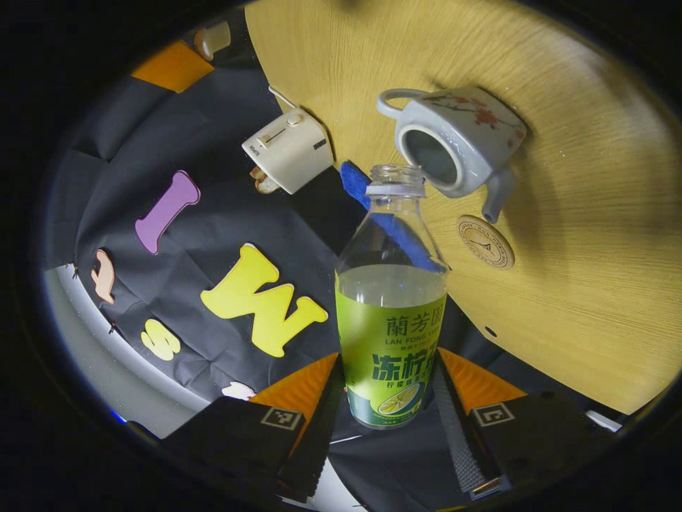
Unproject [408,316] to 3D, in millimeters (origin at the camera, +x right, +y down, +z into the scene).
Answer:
(28, 29, 89)

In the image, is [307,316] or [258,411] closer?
[258,411]

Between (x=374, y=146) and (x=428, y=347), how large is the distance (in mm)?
316

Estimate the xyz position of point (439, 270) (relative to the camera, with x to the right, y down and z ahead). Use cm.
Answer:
(4.4, 0.7, 9.5)

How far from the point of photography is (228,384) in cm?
68.7

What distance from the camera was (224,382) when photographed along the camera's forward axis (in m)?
0.689

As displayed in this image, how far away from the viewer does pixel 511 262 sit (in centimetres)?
22.9

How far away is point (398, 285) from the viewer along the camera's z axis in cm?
9.1

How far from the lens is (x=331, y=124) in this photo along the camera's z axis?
344 millimetres

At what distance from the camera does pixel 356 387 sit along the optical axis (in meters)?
0.111

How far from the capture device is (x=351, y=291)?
3.86 inches

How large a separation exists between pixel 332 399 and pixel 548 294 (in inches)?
11.33

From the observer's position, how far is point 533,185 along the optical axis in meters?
0.122

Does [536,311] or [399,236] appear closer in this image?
[399,236]

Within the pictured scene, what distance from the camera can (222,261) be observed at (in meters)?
0.597

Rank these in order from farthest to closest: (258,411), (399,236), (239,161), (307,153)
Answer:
(239,161)
(307,153)
(399,236)
(258,411)

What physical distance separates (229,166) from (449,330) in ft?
2.974

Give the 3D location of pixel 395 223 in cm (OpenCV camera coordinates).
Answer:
(2.4, -1.6, 9.8)

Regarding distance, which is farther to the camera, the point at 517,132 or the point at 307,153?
the point at 307,153

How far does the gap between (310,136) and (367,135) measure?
124 millimetres

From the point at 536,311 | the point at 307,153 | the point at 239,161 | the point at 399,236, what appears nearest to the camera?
the point at 399,236

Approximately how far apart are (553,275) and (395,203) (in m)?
0.223

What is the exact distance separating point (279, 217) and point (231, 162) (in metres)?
0.258
